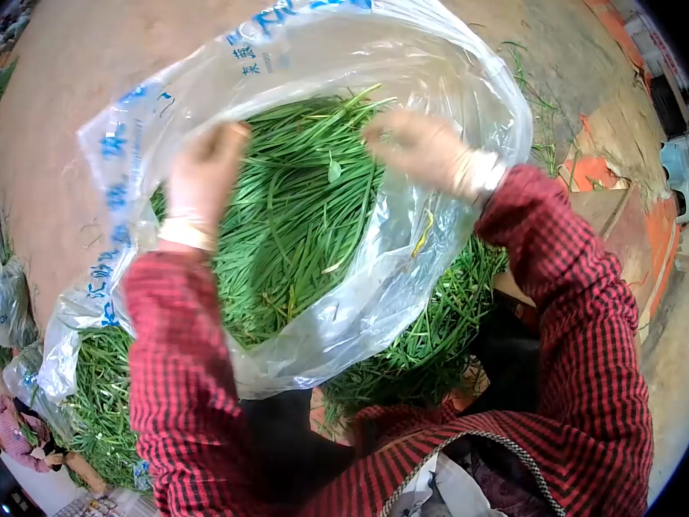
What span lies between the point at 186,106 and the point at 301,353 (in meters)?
0.415

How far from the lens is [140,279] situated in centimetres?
16.8

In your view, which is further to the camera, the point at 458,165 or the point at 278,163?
the point at 278,163

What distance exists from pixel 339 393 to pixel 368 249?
446 mm

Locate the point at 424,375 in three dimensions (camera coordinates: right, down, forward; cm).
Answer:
(17.7, 25.3, 51.7)

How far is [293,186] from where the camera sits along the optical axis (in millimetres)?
410

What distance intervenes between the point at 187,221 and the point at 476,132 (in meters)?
0.337

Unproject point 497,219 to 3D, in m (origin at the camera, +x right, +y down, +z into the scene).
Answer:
(0.145, -0.037, 0.219)

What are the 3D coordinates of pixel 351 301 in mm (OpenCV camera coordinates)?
(10, 62, 374)

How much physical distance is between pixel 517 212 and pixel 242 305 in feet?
1.362

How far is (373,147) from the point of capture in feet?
0.928

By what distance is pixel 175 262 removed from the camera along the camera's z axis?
175 millimetres

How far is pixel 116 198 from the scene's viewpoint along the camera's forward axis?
16.4cm

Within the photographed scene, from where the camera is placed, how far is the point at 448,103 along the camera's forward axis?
31.0 centimetres

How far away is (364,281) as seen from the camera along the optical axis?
369 mm

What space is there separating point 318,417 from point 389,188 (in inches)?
24.88

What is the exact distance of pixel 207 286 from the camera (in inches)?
7.65

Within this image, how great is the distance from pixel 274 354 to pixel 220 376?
20.1 centimetres

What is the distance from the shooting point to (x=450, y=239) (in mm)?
357
